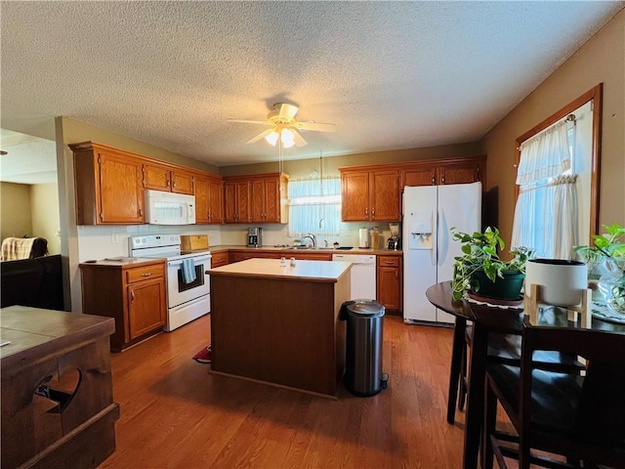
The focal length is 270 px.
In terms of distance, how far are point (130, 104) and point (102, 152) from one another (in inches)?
30.7

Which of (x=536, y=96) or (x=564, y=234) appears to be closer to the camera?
(x=564, y=234)

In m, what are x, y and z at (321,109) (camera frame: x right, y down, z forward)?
(0.09, -1.22, 2.67)

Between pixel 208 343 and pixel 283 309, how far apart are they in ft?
4.69

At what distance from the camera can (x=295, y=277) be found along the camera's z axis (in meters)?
2.05

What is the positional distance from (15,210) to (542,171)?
9.37m

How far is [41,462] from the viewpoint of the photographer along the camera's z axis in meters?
0.92

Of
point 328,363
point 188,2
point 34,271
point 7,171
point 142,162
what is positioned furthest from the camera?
point 7,171

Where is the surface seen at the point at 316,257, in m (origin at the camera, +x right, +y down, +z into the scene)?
(0.07, 0.35, 4.14)

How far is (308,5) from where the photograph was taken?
140 cm

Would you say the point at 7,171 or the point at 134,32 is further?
the point at 7,171

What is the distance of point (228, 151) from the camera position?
4.26 meters

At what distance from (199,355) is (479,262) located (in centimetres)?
260

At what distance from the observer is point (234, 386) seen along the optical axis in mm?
2219

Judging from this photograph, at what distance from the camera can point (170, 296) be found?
3.35 meters

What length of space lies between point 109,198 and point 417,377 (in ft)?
11.9

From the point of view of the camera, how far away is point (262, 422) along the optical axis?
1812 millimetres

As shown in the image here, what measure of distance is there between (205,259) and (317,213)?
1991 millimetres

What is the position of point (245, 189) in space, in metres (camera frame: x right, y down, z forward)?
(-1.21, -0.82, 4.91)

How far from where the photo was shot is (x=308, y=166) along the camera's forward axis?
15.8ft

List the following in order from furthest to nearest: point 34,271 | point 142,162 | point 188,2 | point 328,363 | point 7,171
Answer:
point 7,171 → point 142,162 → point 34,271 → point 328,363 → point 188,2

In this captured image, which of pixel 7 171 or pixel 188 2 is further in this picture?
pixel 7 171

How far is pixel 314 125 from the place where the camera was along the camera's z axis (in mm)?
2518
